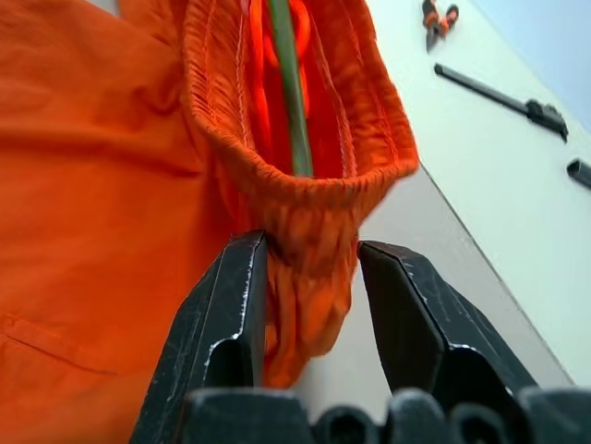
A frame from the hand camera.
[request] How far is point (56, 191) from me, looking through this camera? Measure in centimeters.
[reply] about 18.7 centimeters
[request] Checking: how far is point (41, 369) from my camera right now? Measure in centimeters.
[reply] about 15.2 centimeters
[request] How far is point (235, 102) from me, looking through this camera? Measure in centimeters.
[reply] about 11.7 centimeters
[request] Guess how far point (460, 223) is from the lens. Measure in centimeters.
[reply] about 32.9 centimeters
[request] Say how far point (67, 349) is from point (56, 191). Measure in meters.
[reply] about 0.080 meters
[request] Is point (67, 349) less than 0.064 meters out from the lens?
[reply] no
